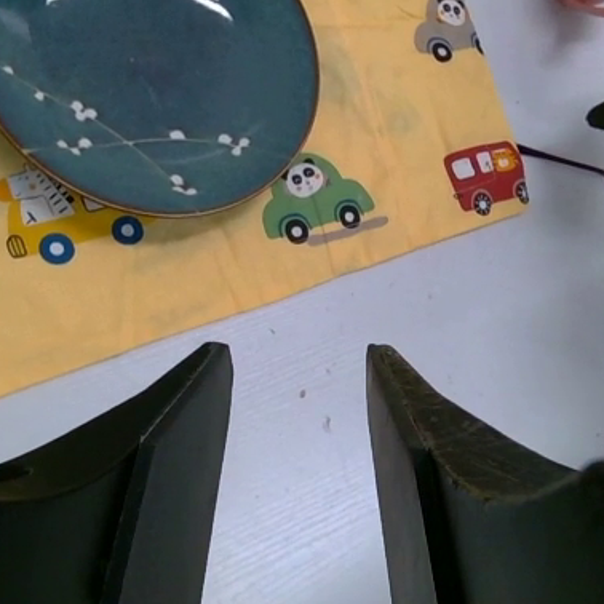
Distance of the plate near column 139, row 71 from the lens? -> 385 mm
What lateral offset separates the plate from the gripper's fingertips? -> left: 104 mm
